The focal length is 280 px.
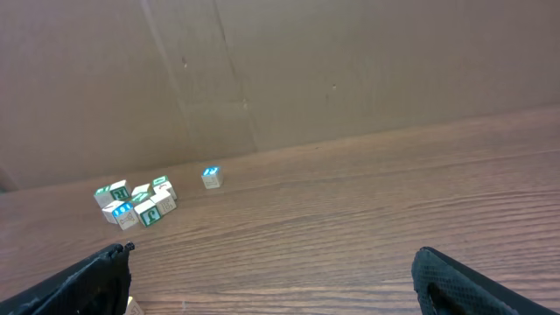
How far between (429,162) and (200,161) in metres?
0.493

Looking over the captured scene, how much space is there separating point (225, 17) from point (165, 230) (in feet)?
1.325

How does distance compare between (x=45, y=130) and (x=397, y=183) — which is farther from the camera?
(x=45, y=130)

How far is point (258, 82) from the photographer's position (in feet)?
1.936

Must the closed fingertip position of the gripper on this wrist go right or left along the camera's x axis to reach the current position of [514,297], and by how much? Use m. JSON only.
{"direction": "right", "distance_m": 0.052}

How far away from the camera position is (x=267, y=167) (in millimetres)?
578

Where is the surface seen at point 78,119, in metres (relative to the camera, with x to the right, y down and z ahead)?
(-0.494, -0.092, 0.698)

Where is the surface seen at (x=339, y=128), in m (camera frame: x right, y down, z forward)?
(0.132, -0.060, 0.610)

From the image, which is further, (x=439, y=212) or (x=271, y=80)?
(x=271, y=80)

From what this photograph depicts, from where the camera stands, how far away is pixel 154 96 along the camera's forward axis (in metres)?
0.638

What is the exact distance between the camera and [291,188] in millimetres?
484

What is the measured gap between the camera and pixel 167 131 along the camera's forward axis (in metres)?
0.673

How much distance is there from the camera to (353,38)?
529mm

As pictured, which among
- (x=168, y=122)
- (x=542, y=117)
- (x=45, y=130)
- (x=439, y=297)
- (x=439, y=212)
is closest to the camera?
(x=439, y=297)

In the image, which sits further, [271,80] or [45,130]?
[45,130]

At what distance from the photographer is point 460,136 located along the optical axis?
0.512 metres

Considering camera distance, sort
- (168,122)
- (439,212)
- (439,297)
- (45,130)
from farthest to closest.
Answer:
1. (45,130)
2. (168,122)
3. (439,212)
4. (439,297)

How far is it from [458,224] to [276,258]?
8.58 inches

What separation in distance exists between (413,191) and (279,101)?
321 mm

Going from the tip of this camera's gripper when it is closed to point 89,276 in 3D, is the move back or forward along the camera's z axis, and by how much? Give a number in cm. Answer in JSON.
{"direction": "back", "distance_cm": 2.2}

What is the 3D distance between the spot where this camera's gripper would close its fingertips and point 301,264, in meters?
0.256

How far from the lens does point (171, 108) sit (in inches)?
25.35

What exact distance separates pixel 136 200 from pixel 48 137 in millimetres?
438

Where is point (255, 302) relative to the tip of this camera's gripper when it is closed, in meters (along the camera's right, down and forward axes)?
(-0.023, 0.120, 0.205)

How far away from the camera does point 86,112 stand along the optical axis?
0.685 meters

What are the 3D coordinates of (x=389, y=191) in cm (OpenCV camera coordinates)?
(16.5, 5.1, 41.5)

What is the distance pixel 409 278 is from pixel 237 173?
1.237 feet
